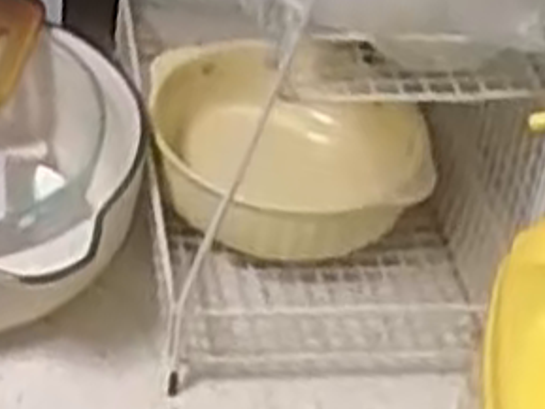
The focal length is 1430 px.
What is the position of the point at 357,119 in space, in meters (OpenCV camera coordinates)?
(0.051, -0.052, 0.876)

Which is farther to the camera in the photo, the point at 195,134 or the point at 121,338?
the point at 195,134

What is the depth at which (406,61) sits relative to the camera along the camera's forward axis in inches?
26.03

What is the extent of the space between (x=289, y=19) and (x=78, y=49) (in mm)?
244

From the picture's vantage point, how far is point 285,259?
31.74 inches

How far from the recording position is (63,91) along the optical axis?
0.855 meters

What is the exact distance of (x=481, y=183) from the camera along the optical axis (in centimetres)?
78.6

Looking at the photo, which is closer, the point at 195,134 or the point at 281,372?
the point at 281,372

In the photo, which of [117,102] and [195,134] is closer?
[117,102]

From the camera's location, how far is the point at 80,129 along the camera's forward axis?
85.0 cm

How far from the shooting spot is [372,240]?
2.681ft

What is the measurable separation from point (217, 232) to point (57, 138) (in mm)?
127

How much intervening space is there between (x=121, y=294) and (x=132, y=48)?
0.205m

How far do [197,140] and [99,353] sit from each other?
0.591 feet

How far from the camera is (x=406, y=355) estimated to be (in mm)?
783

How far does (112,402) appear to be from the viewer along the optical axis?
75.9cm

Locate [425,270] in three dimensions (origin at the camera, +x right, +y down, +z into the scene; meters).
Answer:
(0.087, 0.037, 0.836)

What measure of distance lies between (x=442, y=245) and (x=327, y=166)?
101 millimetres

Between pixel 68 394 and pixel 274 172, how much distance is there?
0.221 meters

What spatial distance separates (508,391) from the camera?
556 mm

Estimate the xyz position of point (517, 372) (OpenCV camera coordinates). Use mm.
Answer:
(92, 63, 559)
